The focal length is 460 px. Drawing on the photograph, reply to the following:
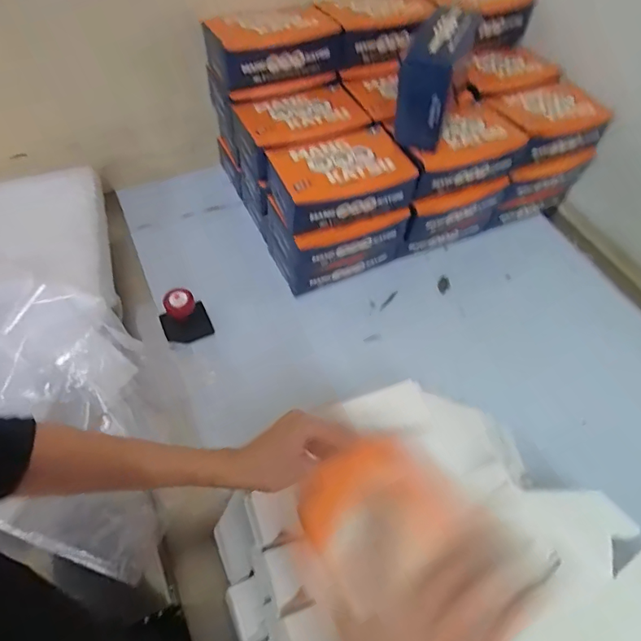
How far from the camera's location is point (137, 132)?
2.470ft

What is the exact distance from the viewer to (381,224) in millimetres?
636

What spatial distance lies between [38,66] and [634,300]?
3.309ft

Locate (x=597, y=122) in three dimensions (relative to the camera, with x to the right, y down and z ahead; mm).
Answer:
(414, -296, 691)

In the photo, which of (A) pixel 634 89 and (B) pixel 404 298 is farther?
(A) pixel 634 89

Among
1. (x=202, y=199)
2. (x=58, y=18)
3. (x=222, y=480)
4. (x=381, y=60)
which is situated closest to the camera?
(x=222, y=480)

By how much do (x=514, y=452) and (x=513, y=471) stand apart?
0.073 feet

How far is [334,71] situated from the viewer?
69.6 cm

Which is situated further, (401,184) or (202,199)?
(202,199)

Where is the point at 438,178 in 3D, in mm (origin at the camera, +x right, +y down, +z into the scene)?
(157, -190, 619)

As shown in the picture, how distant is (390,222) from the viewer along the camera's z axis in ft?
2.102

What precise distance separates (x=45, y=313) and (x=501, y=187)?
65.0 cm

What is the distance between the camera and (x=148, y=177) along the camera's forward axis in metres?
0.844

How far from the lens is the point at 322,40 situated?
65.3 cm

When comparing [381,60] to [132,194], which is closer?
[381,60]

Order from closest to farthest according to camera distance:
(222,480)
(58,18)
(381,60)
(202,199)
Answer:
(222,480) → (58,18) → (381,60) → (202,199)

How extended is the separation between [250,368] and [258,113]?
360mm

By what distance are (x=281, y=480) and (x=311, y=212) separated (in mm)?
321

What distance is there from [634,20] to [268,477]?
3.118 feet

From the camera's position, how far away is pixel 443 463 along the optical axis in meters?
0.520

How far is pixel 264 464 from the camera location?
0.413 m

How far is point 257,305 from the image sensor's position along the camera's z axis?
2.292 ft

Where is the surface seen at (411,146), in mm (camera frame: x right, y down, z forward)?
(119, -229, 607)
